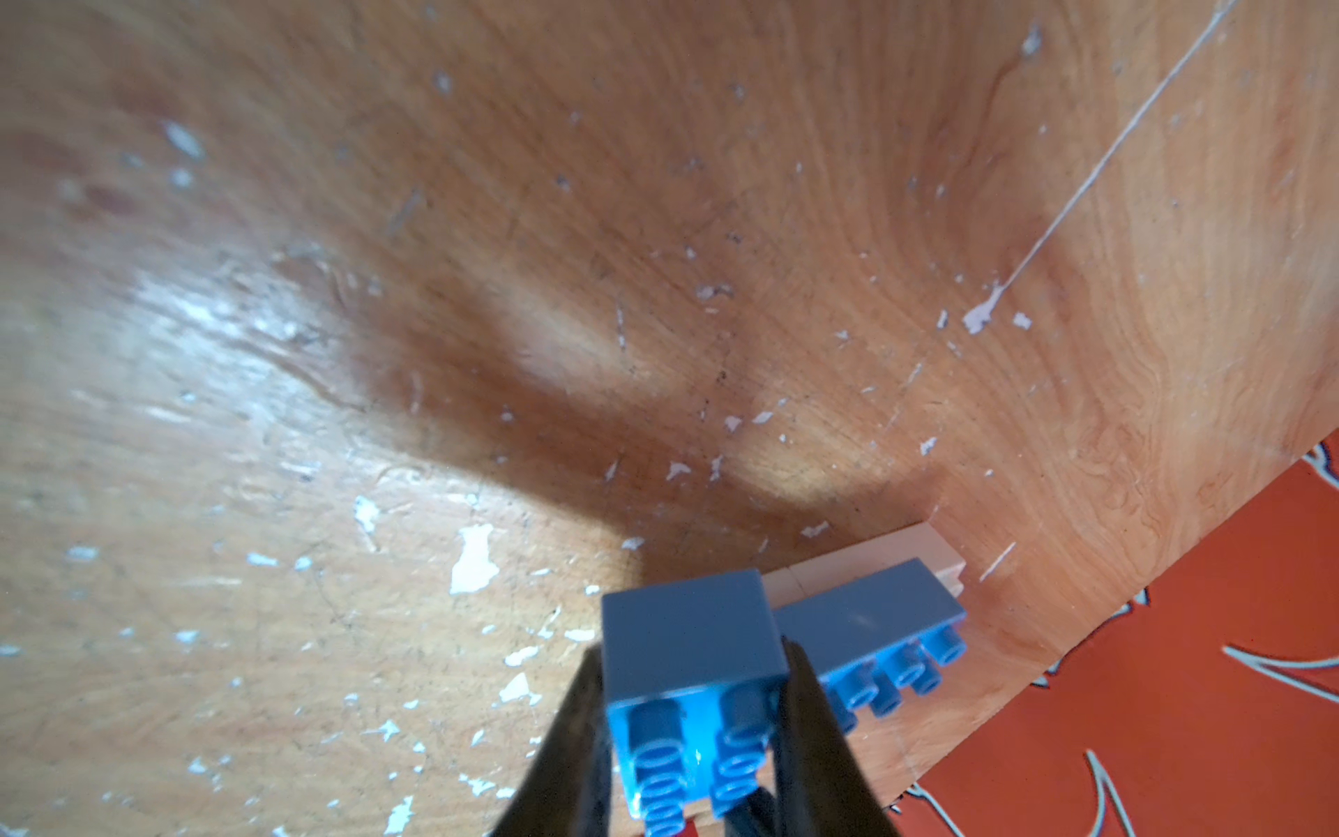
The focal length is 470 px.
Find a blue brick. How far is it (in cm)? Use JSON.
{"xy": [694, 658], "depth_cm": 8.3}
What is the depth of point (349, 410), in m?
0.075
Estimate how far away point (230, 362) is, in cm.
6.5
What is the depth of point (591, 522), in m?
0.109
